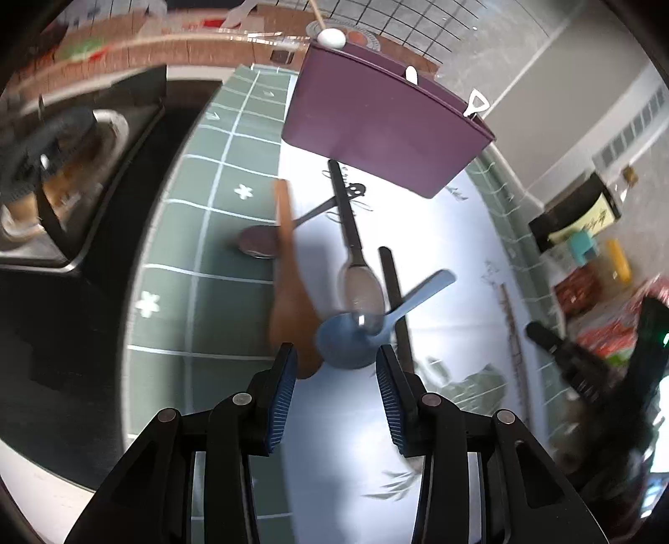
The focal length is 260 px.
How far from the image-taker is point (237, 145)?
190 millimetres

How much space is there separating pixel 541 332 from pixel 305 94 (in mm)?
297

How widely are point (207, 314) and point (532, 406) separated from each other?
0.324 metres

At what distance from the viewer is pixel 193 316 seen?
125mm

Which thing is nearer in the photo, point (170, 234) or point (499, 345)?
point (170, 234)

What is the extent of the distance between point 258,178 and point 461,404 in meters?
0.240

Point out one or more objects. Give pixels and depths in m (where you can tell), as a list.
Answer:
- blue spoon (356, 339): 0.154 m
- gas stove (46, 184)
- purple utensil holder (389, 126): 0.191 m
- wooden spoon (289, 289): 0.151 m

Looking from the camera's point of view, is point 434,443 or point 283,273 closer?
point 434,443

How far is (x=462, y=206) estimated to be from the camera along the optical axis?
0.294 meters

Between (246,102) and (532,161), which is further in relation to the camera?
(532,161)

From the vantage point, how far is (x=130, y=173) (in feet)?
0.454

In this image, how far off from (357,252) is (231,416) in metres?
0.144

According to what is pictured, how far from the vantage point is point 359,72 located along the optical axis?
147mm

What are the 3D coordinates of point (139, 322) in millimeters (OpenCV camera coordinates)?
(-106, 22, 109)

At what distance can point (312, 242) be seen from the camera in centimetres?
18.0

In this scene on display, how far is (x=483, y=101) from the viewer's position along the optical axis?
0.200 meters

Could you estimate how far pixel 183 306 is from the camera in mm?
125

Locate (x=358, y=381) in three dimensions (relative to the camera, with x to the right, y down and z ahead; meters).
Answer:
(0.014, 0.060, 0.148)
